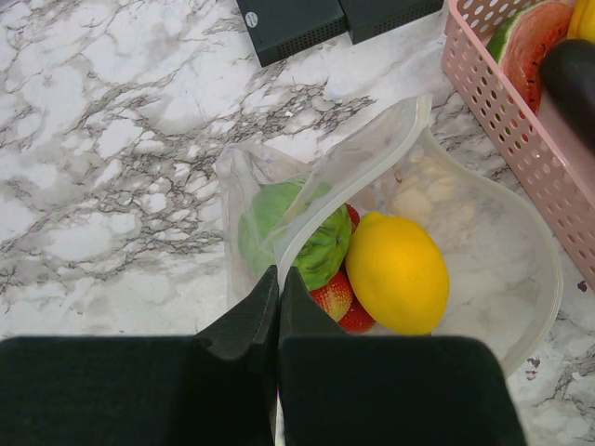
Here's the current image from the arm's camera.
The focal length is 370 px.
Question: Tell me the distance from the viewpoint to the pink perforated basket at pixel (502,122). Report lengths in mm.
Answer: I'd estimate 313 mm.

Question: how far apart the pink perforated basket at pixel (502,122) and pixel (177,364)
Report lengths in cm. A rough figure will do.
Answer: roughly 35 cm

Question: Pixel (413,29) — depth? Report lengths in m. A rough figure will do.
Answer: 0.38 m.

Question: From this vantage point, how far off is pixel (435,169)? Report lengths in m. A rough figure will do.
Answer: Approximately 0.35 m.

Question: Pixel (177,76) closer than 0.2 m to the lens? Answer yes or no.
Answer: No

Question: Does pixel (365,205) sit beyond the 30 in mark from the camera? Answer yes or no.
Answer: No

